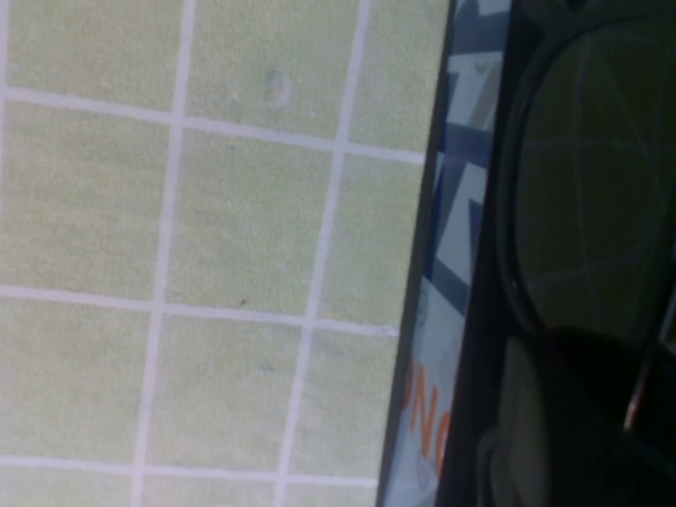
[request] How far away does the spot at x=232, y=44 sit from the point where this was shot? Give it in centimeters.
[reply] 14.9cm
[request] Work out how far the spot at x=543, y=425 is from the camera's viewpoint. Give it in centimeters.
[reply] 7.9cm
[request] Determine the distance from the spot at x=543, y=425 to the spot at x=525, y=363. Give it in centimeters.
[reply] 2.1cm
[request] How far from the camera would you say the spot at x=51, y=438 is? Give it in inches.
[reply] 6.7in
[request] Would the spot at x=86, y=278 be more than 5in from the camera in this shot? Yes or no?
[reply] Yes
